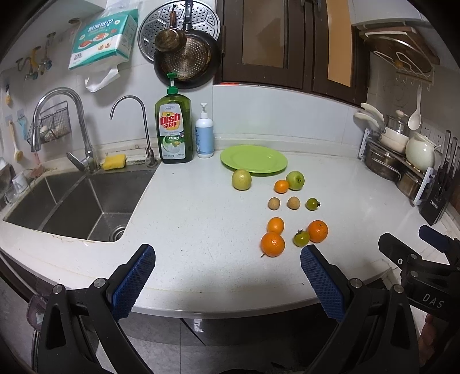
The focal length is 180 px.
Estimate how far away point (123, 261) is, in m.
0.253
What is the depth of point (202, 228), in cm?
33.0
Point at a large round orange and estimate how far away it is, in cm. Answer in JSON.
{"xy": [318, 230], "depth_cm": 28.6}
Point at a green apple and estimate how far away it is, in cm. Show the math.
Position in the image: (296, 179)
Edges: (291, 171), (299, 189)
Size in pixels = √((299 − 291)² + (189 − 171)²) = 20 px
Real size ≈ 5.1 cm
Depth = focal length × real size / size in pixels = 180 × 5.1 / 20 = 45.9 cm
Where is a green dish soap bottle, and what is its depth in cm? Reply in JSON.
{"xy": [173, 117], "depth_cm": 47.3}
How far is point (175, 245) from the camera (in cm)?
29.3
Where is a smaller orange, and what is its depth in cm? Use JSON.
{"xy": [281, 186], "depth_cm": 42.0}
